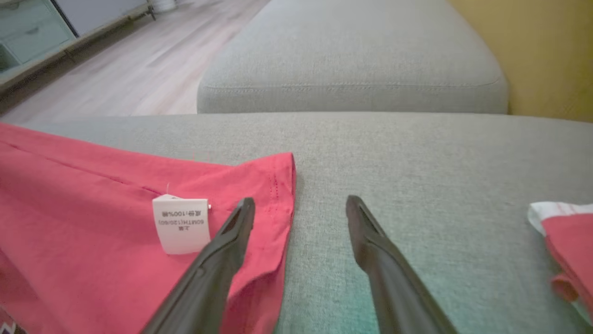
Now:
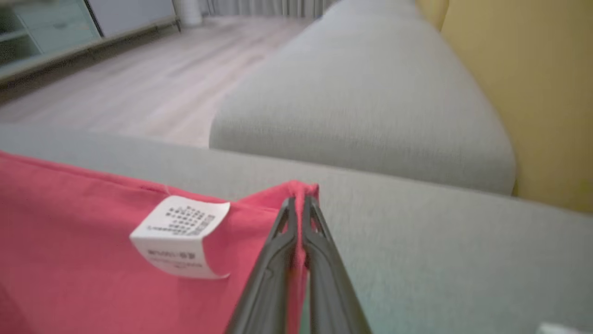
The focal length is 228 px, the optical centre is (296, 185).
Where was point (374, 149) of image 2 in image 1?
[361, 91]
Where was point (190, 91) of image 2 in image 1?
[174, 77]
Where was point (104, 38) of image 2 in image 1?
[78, 37]
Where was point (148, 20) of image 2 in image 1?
[120, 11]
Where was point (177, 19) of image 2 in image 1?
[149, 8]
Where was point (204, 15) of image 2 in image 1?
[176, 0]
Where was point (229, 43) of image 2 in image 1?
[206, 23]
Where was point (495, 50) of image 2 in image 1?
out of view
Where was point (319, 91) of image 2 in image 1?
[299, 43]
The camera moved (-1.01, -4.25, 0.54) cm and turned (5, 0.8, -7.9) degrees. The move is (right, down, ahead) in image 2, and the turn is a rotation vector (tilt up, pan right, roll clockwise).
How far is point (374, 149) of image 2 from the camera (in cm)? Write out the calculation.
Match in image 1: (361, 91)
Lens distortion: small
Without the rotation = (361, 91) rotated by (-5, -0.8, 7.9) degrees = (366, 123)
Disparity in y = 123 − 149 = -26 px
Pixels from centre = 123 − 185 = -62 px
Depth = (focal length × move down − pixels from centre × move ahead) / disparity = (228 × (-4.25) − (-62) × 0.54) / (-26) = (-969 − (-33.48)) / (-26) = -935.52 / (-26) = 36.0 cm
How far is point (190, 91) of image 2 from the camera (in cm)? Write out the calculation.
Match in image 1: (174, 77)
Lens distortion: small
Without the rotation = (174, 77) rotated by (-5, -0.8, 7.9) degrees = (189, 85)
Disparity in y = 85 − 91 = -6 px, too small to triangulate
Estimated depth ≈ 131.2 cm
